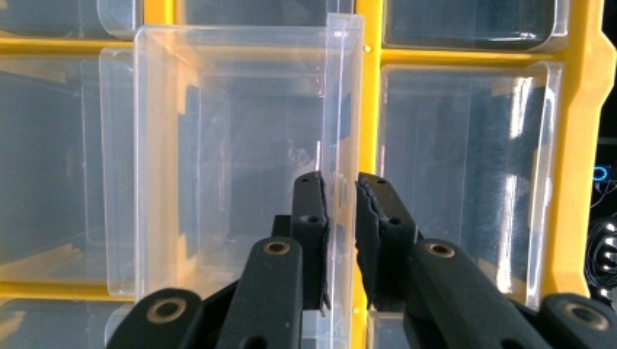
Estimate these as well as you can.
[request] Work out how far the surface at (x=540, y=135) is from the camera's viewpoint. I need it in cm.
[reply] 14.8cm
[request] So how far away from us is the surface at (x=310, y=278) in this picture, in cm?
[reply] 8.2cm
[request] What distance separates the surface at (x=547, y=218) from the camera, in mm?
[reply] 146mm
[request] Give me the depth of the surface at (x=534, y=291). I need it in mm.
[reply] 151mm
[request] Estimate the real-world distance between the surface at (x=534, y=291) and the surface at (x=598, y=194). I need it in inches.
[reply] 57.3in
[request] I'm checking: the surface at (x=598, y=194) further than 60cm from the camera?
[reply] Yes
